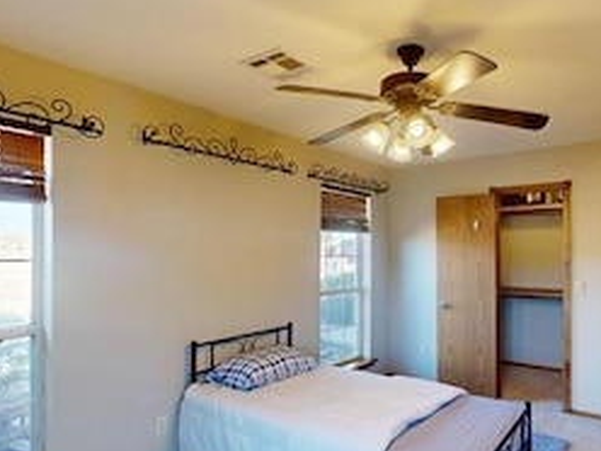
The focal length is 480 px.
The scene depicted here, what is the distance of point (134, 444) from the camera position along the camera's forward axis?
288cm

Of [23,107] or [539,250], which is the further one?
[539,250]

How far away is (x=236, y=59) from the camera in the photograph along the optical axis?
2473mm

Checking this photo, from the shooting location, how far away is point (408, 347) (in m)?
4.74

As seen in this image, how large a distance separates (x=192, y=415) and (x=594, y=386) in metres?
3.11

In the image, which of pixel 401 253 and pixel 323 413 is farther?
pixel 401 253

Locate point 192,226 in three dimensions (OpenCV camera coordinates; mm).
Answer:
(-619, 24, 3244)

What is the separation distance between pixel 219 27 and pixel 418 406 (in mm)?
2100

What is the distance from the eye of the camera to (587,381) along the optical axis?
3548 millimetres

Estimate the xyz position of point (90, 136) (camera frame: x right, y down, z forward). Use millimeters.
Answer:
(-1039, -452, 2799)

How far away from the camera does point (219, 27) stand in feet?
7.06

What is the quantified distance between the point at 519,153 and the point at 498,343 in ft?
5.64

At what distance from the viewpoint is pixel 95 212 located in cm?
280

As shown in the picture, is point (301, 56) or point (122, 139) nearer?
point (301, 56)

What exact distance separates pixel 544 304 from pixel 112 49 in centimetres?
480

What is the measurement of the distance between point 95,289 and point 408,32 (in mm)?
2066

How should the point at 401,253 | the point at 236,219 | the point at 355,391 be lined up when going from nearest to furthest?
the point at 355,391, the point at 236,219, the point at 401,253

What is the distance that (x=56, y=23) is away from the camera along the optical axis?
2261mm

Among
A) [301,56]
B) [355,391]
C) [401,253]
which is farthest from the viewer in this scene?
[401,253]

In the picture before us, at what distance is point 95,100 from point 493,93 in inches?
86.2

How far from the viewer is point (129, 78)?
2871 mm

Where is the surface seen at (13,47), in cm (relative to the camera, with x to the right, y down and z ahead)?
(-128, -82, 257)

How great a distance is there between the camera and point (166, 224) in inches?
122
